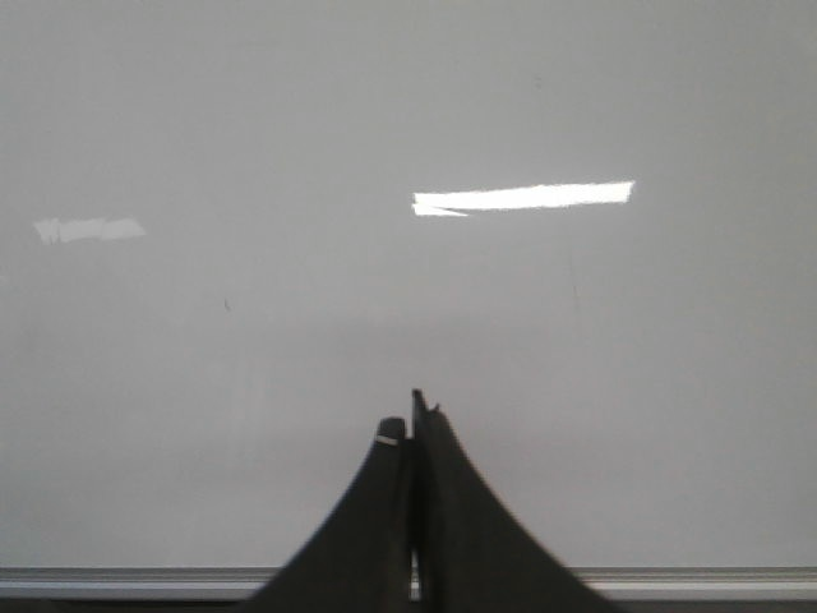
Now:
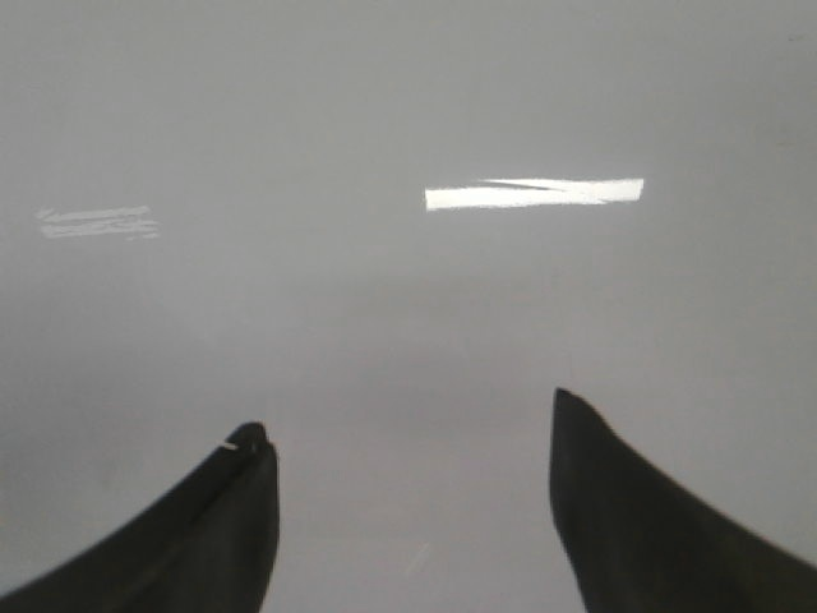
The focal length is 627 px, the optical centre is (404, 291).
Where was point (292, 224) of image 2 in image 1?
[240, 38]
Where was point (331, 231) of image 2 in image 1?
[284, 45]
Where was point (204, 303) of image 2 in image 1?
[141, 132]
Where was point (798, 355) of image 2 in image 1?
[810, 170]
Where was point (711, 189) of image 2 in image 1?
out of view
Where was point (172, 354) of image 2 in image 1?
[106, 192]
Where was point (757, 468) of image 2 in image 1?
[767, 302]
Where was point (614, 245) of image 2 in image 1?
[603, 50]
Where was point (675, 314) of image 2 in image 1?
[672, 127]
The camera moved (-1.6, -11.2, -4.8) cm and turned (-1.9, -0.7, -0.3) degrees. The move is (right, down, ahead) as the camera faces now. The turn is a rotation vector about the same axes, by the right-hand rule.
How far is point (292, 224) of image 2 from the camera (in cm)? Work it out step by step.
Match in image 1: (240, 38)
Lens distortion: small
Corrected for the turn = (240, 38) rotated by (1.9, 0.7, 0.3) degrees = (247, 13)
Parallax in y = 13 - 224 = -211 px
Pixels from centre = 13 - 291 = -278 px
Depth = (focal length * move down - pixels from centre * move ahead) / parallax = (627 * (-11.2) - (-278) * (-4.8)) / (-211) = (-7022.4 - 1334.4) / (-211) = -8356.8 / (-211) = 39.6 cm
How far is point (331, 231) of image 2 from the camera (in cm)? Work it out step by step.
Match in image 1: (284, 45)
Lens distortion: small
Corrected for the turn = (284, 45) rotated by (1.9, 0.7, 0.3) degrees = (292, 21)
Parallax in y = 21 - 231 = -210 px
Pixels from centre = 21 - 291 = -270 px
Depth = (focal length * move down - pixels from centre * move ahead) / parallax = (627 * (-11.2) - (-270) * (-4.8)) / (-210) = (-7022.4 - 1296) / (-210) = -8318.4 / (-210) = 39.6 cm
